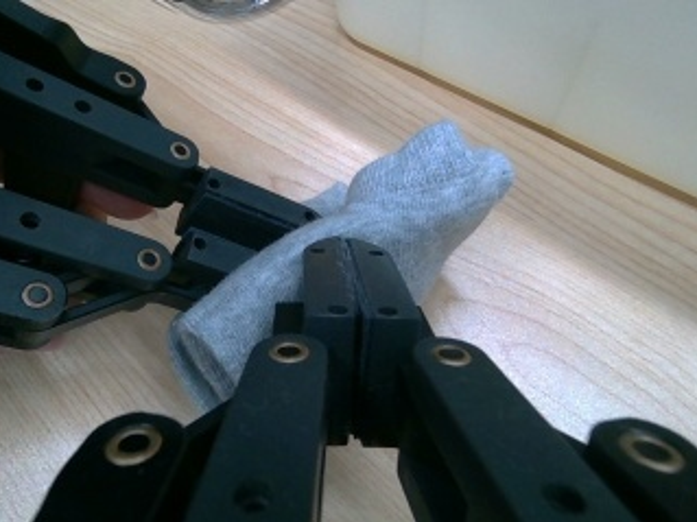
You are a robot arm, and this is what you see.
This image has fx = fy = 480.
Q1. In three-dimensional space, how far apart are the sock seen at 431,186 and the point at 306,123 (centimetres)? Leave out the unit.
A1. 10.6

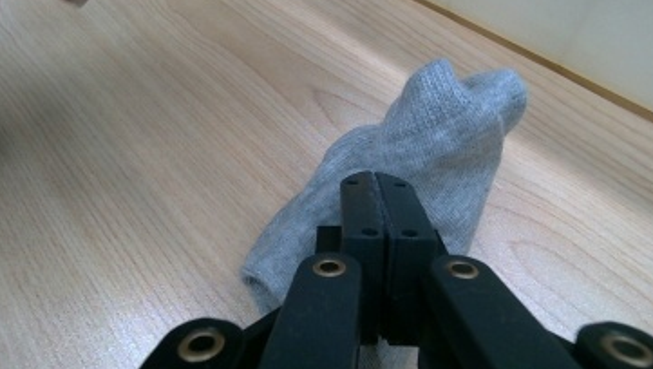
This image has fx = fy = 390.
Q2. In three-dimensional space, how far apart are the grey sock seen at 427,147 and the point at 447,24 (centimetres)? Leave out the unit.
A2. 12.2

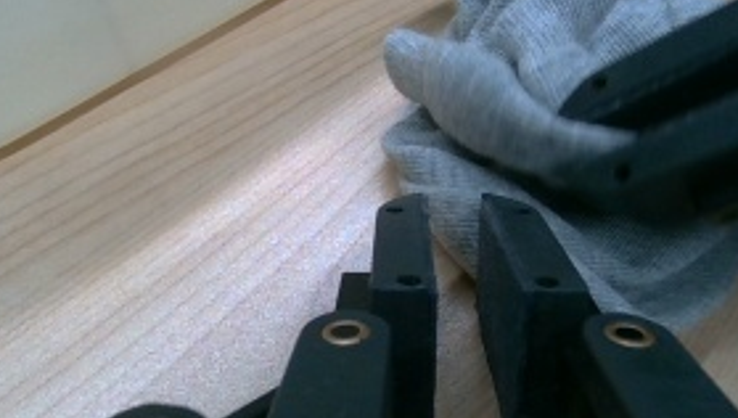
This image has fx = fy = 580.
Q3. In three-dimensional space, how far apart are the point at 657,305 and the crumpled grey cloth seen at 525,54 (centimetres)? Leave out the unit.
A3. 5.2

